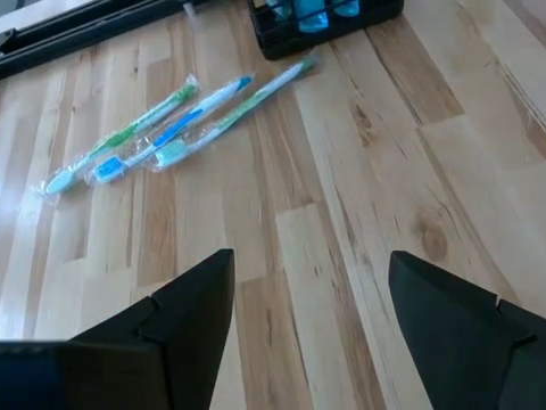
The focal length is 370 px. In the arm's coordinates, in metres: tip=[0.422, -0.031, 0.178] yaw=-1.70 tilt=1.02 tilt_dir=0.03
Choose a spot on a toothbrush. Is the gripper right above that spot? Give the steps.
Toothbrush: pixel (64, 180)
Where the gripper would land: (368, 384)
Gap right in the image ≈ -0.270 m
Gap up in the image ≈ 0.195 m
Image right, in the arm's axes = (cos(yaw), sin(yaw)) = (cos(-1.70), sin(-1.70)) = (-0.129, -0.992)
Image up, in the arm's axes = (-sin(yaw), cos(yaw)) = (0.992, -0.129)
Move = gap right × image right + gap up × image up = -0.270 × (-0.129, -0.992) + 0.195 × (0.992, -0.129) = (0.228, 0.243) m
Target = tip + move = (0.422, -0.031) + (0.228, 0.243) = (0.650, 0.212) m
Length of the move = √(0.228² + 0.243²) = 0.333 m
Lined up (within 0.02 m)? 0.333 ≥ 0.02, so no
